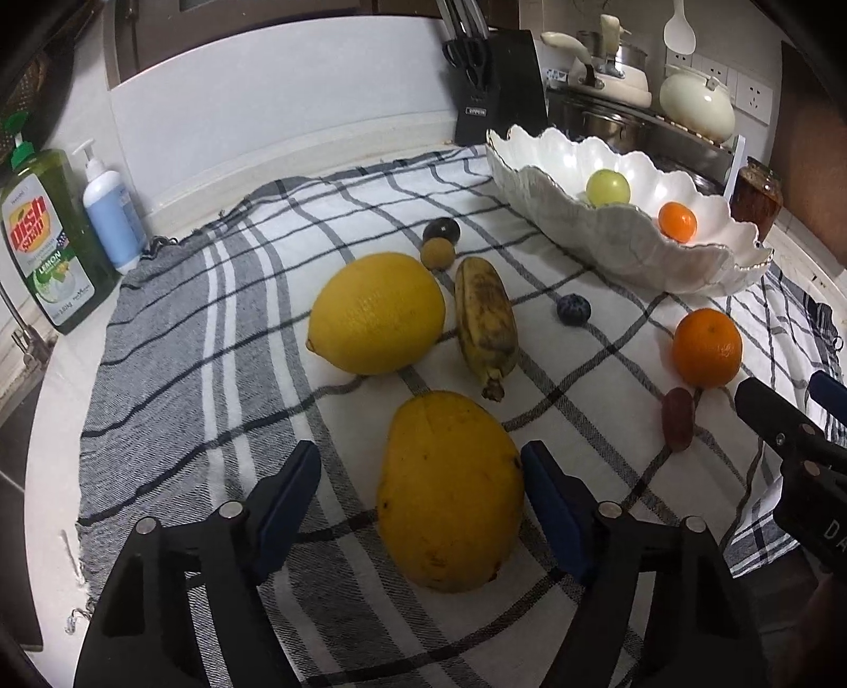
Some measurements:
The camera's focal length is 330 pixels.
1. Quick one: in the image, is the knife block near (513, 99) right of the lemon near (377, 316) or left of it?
right
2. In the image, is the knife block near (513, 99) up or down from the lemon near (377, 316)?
up
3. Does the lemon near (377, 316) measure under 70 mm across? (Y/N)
Y.
